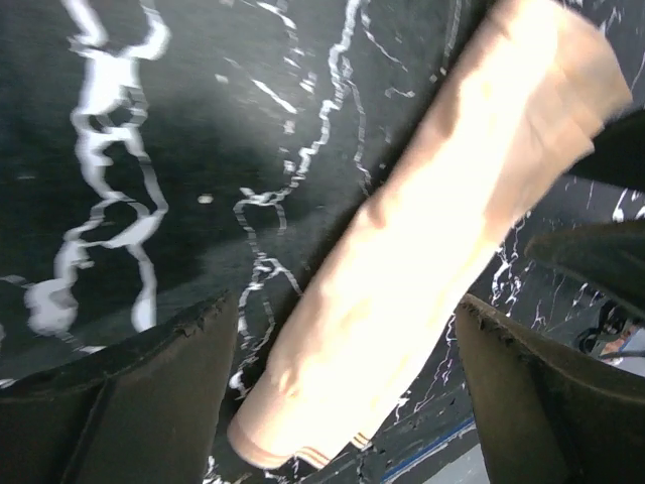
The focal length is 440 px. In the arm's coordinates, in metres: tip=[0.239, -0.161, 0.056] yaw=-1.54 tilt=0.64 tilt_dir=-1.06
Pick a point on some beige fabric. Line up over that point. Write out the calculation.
Beige fabric: pixel (533, 91)
Going straight down, the gripper lands at: (291, 244)
Offset right in the image ≈ 0.109 m
Offset up in the image ≈ 0.050 m
Image right, in the arm's axes = (cos(yaw), sin(yaw)) = (cos(-1.54), sin(-1.54)) = (0.031, -1.000)
Image up, in the arm's axes = (-sin(yaw), cos(yaw)) = (1.000, 0.031)
Move = offset right × image right + offset up × image up = 0.109 × (0.031, -1.000) + 0.050 × (1.000, 0.031) = (0.053, -0.107) m
New position = tip + move = (0.239, -0.161) + (0.053, -0.107) = (0.292, -0.268) m
Distance to move = √(0.053² + (-0.107)²) = 0.119 m
Lined up before the move (within 0.02 m)? 0.119 ≥ 0.02, so no
